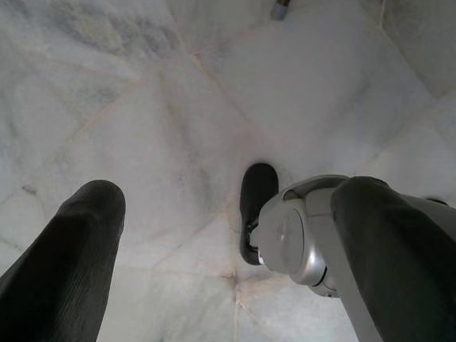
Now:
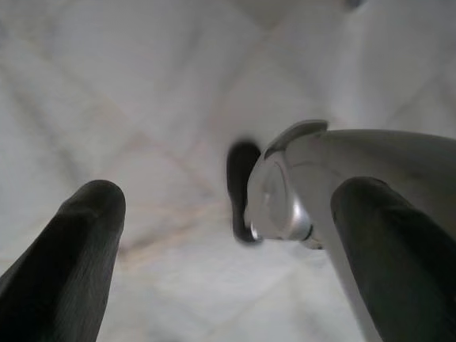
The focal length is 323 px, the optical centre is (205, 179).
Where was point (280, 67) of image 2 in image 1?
[436, 136]
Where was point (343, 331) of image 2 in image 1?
out of view
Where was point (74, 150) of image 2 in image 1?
[214, 171]
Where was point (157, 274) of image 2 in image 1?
[267, 310]
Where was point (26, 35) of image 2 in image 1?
[194, 50]
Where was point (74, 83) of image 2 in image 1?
[230, 106]
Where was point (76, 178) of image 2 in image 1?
[208, 198]
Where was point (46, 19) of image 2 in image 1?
[218, 40]
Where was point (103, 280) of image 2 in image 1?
on the gripper
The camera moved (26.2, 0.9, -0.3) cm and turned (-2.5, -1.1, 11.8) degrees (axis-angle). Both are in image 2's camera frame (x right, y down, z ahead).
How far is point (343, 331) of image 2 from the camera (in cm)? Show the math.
Same point in image 1: out of view, so can't triangulate
Depth ~ 60.9 cm
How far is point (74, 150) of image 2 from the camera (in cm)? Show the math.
Same point in image 1: (214, 171)
Lens distortion: small
Corrected for the turn = (214, 171) rotated by (2.5, 1.1, -11.8) degrees = (217, 155)
Parallax in x = 217 - 74 = 143 px
Pixels from centre = 217 - 205 = 12 px
Depth = (focal length * move right - pixels from centre * move ahead) / parallax = (323 * 26.2 - 12 * (-0.3)) / 143 = (8462.6 - (-3.6)) / 143 = 8466.2 / 143 = 59.2 cm
